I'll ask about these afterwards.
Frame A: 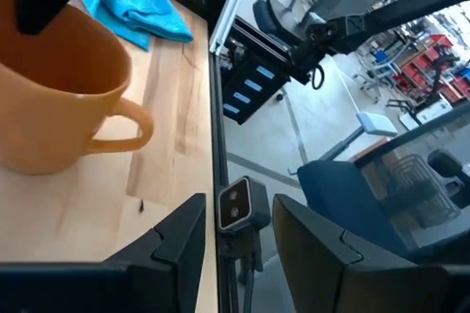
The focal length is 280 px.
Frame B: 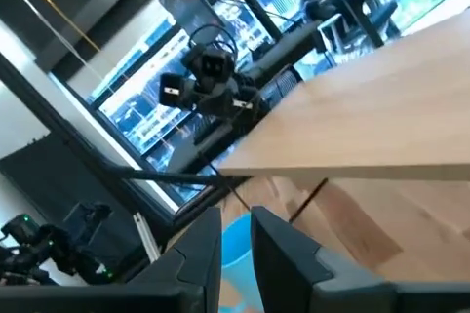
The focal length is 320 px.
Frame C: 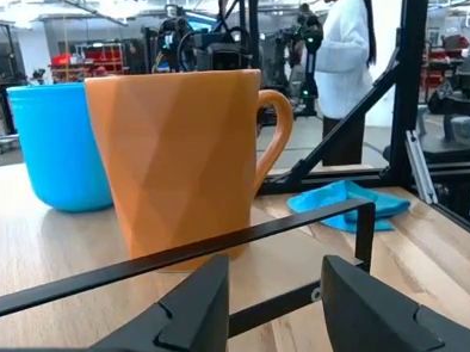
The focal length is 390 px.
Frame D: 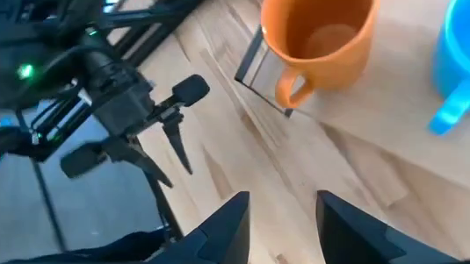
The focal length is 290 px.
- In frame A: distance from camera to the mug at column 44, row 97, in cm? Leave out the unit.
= 13.6
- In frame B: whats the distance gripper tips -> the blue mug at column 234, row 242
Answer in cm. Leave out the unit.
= 30.1
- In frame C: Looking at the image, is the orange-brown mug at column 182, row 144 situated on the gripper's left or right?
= left
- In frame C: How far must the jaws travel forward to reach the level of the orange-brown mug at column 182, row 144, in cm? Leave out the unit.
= 7.6
